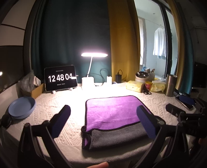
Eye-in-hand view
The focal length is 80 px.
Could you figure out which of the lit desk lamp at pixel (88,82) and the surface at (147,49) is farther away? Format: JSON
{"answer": "surface at (147,49)"}

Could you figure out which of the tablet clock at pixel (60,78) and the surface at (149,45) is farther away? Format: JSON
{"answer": "surface at (149,45)"}

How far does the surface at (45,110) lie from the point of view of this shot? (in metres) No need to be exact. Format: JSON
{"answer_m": 0.30}

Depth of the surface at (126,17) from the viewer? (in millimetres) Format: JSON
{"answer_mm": 472}

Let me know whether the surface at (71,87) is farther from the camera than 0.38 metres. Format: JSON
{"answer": true}

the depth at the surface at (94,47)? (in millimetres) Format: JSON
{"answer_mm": 565}

